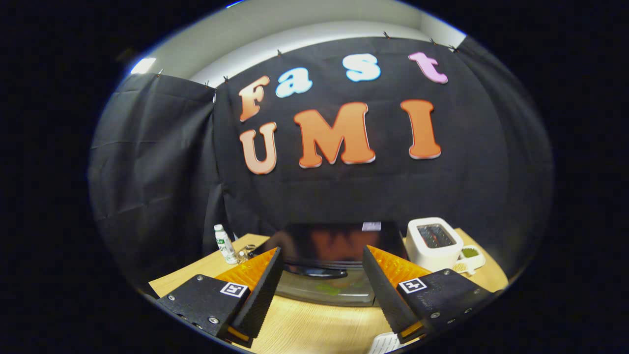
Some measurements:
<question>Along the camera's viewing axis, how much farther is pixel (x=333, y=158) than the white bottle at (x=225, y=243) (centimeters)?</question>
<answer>Approximately 22.3 cm.</answer>
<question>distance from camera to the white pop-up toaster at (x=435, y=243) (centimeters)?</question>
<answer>27.2 cm or so.</answer>
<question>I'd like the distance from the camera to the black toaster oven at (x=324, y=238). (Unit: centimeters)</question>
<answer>About 35.6 cm.</answer>
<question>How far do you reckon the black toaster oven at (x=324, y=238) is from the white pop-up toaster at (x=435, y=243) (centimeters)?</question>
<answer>The distance is about 26.6 cm.</answer>
